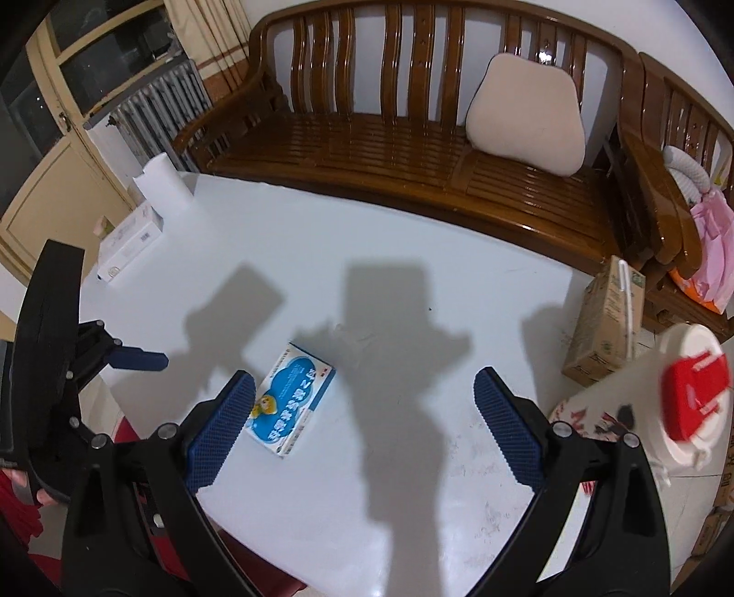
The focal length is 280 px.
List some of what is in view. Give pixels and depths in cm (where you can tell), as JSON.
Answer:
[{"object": "single wooden bench", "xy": [390, 138], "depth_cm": 91.7}, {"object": "red cap", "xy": [694, 394]}]

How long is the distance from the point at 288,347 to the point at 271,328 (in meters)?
0.050

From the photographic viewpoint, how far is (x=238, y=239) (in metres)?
0.424

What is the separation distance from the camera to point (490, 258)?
1.133 ft

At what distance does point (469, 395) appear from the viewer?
10.47 inches

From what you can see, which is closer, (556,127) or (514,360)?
(514,360)

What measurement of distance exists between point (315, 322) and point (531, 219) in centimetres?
62.3

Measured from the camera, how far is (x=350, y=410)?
276mm

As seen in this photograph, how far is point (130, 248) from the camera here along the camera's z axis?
1.426ft

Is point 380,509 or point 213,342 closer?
point 380,509

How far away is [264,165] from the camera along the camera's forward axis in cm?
92.8

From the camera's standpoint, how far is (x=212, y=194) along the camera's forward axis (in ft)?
1.662

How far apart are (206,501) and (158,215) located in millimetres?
562

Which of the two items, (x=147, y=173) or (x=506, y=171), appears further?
(x=506, y=171)

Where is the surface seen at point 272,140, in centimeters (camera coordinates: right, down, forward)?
(-41.3, -67.0, 105.0)

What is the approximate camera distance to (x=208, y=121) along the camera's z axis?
2.876 ft

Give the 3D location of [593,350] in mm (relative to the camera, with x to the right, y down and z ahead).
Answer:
(208, 51, 194)

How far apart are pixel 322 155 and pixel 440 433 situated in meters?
0.931
